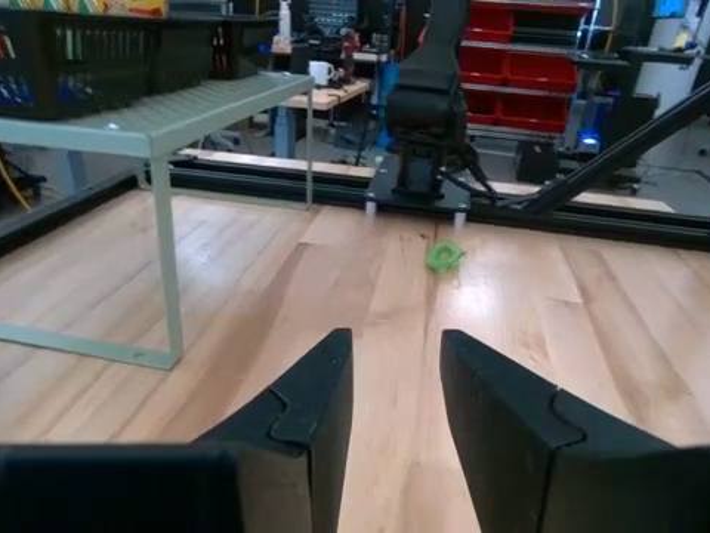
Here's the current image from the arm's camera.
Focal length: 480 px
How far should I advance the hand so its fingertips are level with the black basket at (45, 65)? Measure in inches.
6.4 inches

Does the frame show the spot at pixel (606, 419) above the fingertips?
no

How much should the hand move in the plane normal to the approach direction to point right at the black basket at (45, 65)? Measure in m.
0.168 meters to the left, then 0.071 meters up

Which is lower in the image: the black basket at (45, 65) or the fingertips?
the fingertips

